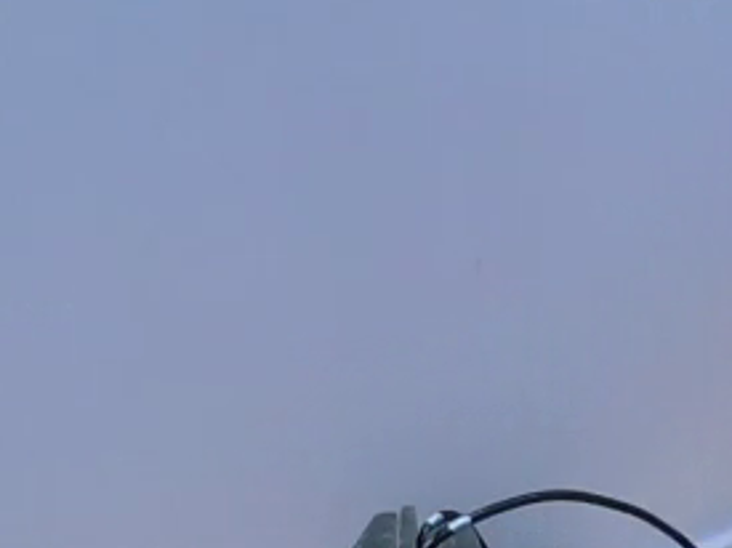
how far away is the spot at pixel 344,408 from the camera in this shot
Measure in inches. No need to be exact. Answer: 28in
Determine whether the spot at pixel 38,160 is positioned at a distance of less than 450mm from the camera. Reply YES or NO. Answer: NO
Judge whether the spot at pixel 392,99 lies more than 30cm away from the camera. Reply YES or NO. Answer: YES
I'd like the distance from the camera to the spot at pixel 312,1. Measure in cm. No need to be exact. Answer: 61cm
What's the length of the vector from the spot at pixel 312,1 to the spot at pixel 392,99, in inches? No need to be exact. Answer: 3in
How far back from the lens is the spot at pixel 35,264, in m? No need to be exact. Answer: 0.61m
